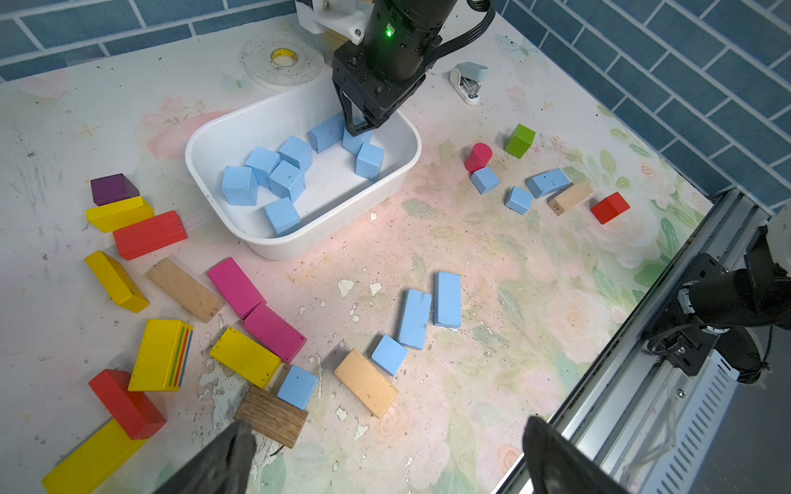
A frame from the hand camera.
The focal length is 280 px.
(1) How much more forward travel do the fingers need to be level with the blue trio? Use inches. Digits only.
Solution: 13.1
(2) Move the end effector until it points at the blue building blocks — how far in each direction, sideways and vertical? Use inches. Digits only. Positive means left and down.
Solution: [4.6, -1.0]
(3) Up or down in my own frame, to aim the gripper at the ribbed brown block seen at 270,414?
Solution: down
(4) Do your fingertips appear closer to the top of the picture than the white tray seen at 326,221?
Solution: No.
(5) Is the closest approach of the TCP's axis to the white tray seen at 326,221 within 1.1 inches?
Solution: No.
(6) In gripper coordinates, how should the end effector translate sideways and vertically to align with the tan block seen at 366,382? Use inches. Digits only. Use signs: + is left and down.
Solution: [0.8, 4.8]
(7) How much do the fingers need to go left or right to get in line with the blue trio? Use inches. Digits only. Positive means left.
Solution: -7.5
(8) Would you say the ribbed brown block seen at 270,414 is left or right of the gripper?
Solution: left
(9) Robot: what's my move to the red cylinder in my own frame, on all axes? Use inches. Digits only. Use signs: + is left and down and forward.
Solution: [-5.2, -1.4, 13.9]
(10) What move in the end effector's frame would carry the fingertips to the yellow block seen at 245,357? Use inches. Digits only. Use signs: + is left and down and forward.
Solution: [5.3, 4.1, 5.4]
